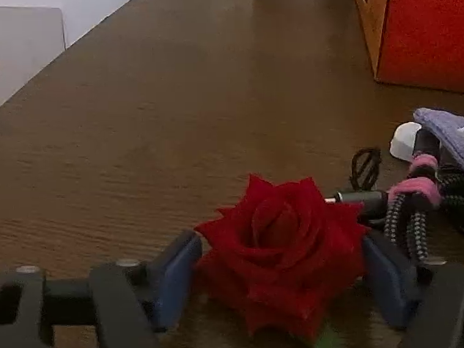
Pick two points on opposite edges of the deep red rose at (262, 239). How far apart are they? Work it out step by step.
Actual size ≈ 4.5 cm
Endpoints: (220, 208), (337, 294)
Size in the image = √((337 − 220)² + (294 − 208)²) = 145 px
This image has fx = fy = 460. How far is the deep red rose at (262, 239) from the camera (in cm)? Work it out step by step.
Distance = focal length × actual size / size in the image = 460 × 4.5 / 145 = 14.3 cm
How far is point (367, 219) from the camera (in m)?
0.179
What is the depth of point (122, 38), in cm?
34.3
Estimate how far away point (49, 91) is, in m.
0.268
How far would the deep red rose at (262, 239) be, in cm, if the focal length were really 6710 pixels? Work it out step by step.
Distance = focal length × actual size / size in the image = 6710 × 4.5 / 145 = 208.2 cm
